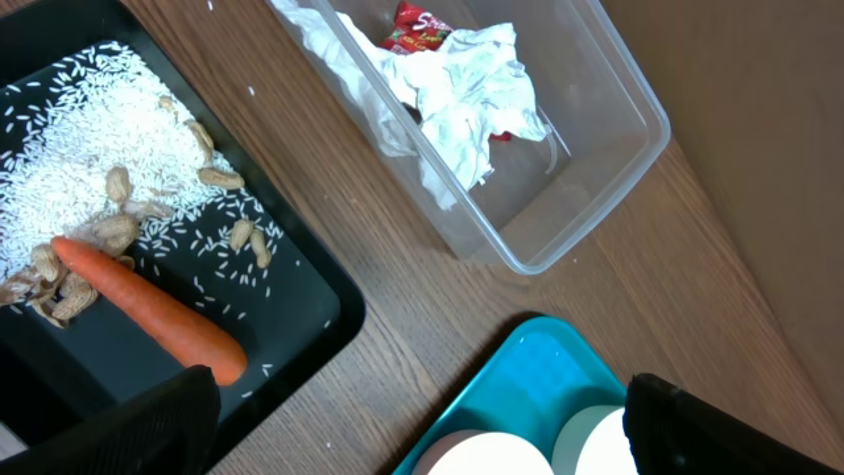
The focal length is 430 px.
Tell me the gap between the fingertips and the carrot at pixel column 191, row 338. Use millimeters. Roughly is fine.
223 mm

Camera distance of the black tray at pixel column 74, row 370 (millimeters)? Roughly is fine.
263 mm

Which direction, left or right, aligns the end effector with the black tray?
left

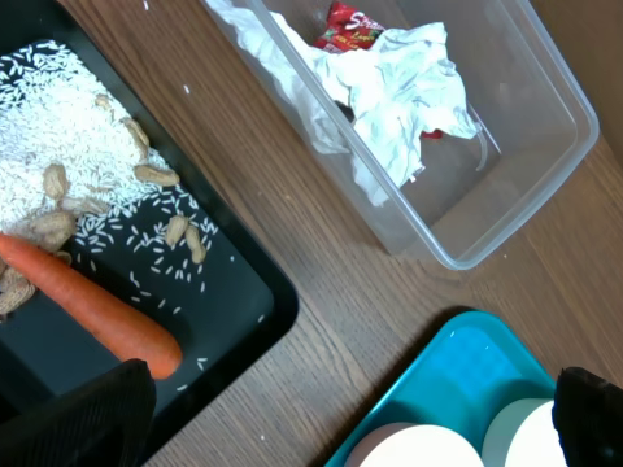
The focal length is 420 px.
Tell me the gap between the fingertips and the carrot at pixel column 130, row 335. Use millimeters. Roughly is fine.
222 mm

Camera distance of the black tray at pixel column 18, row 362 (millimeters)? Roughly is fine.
265 mm

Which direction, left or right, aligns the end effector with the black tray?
left

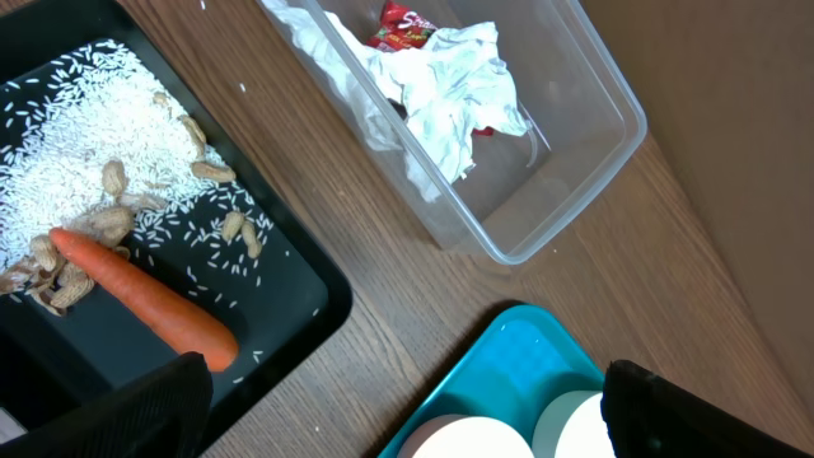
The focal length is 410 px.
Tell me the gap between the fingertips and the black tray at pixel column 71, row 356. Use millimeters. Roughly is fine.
278 mm

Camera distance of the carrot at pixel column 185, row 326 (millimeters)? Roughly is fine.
264 mm

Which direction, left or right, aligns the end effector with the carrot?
left

